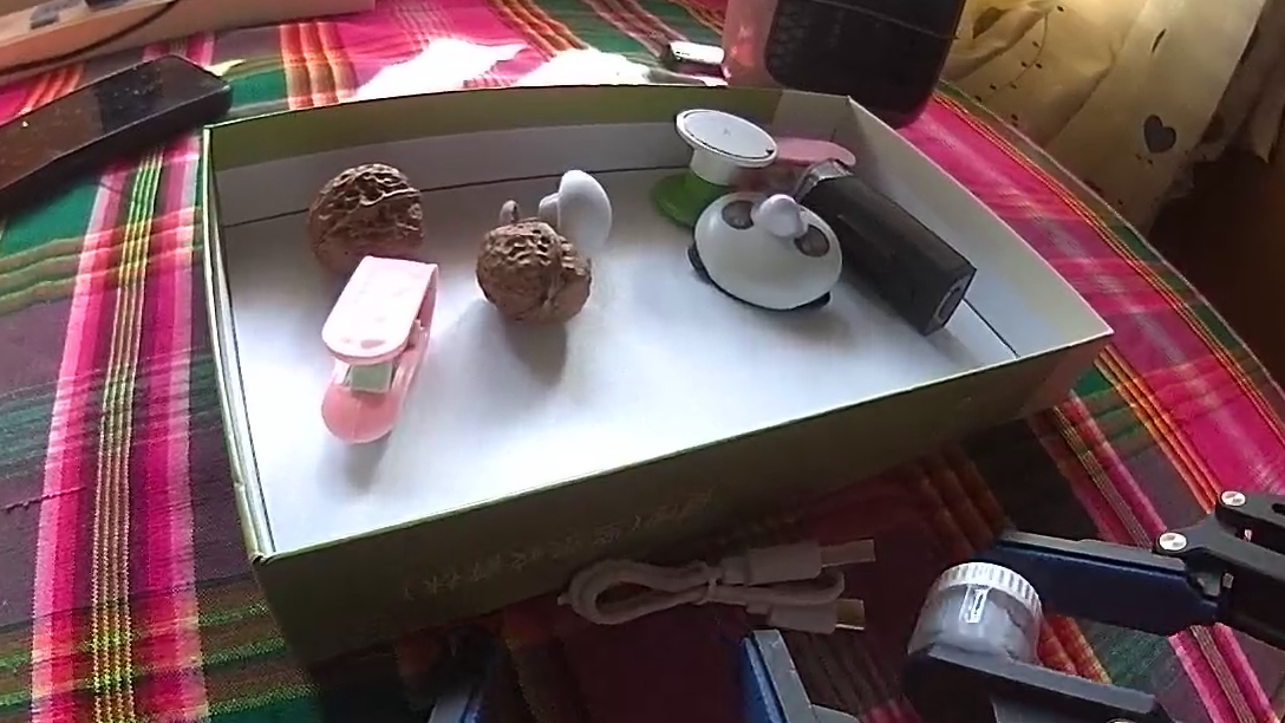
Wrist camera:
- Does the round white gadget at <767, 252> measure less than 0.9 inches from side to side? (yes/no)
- No.
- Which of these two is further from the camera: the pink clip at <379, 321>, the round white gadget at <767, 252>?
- The round white gadget.
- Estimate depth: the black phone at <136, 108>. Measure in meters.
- About 0.211 meters.
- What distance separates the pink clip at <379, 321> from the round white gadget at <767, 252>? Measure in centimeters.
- About 11.7 centimeters.
